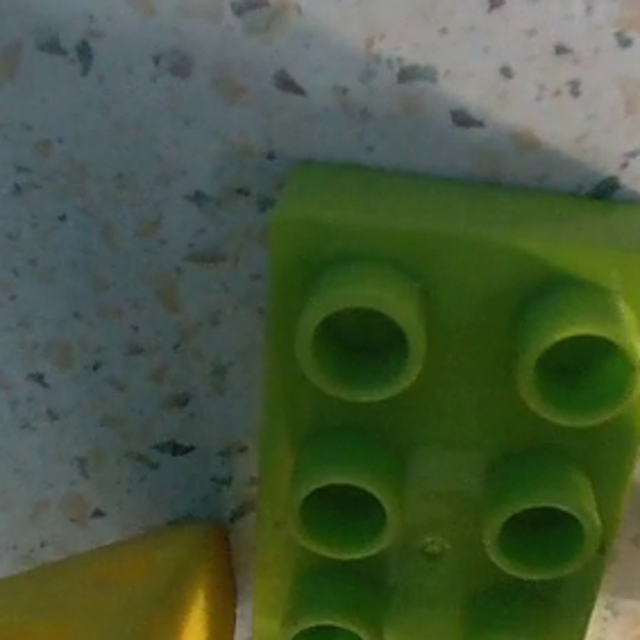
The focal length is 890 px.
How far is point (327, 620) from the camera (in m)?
0.076
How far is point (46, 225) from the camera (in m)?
0.075
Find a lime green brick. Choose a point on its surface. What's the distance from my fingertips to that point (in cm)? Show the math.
Where the fingertips would meet: pixel (445, 573), depth ≈ 9.3 cm
Lime green brick: pixel (470, 339), depth ≈ 6.8 cm
Forward = object depth - fingertip depth = 6.8 - 9.3 = -2.5 cm
Right of the fingertips ≈ 0.2 cm
Down from the fingertips ≈ -2.7 cm
Total distance = sqrt(forward^2 + right^2 + down^2) = sqrt((-2.5)^2 + 0.2^2 + (-2.7)^2) = 3.7 cm
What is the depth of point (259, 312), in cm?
7.9
